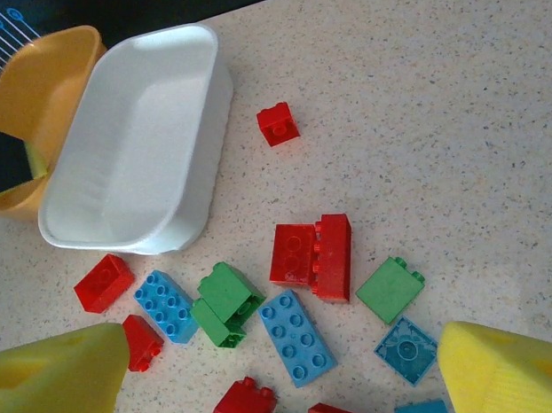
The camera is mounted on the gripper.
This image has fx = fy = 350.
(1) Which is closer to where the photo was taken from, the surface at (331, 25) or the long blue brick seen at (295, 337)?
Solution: the long blue brick seen at (295, 337)
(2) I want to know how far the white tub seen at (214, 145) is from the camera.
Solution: 34.4 cm
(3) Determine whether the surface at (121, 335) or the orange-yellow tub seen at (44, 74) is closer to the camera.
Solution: the surface at (121, 335)
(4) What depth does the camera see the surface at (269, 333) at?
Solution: 25.9 cm
